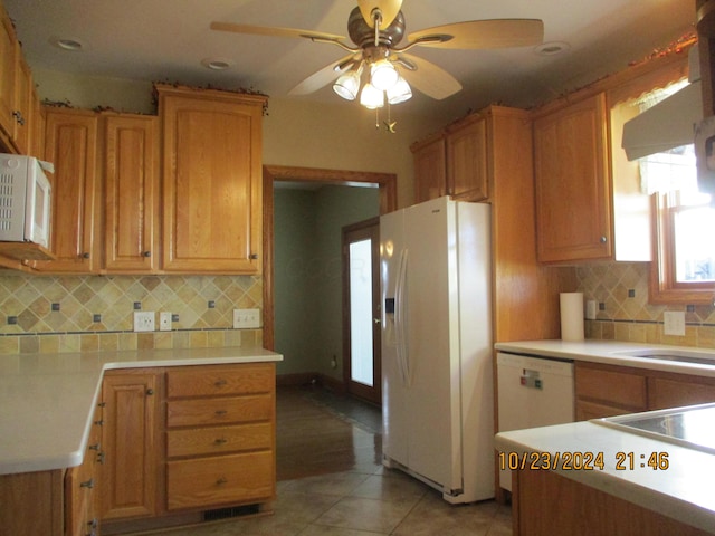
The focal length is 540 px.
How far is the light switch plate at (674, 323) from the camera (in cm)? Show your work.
Edges: (674, 310), (674, 336)
Real size ≈ 12.9 cm
Size in pixels = 336 - 310 = 26 px
Distance = focal length * real size / size in pixels = 540 * 12.9 / 26 = 267.9 cm
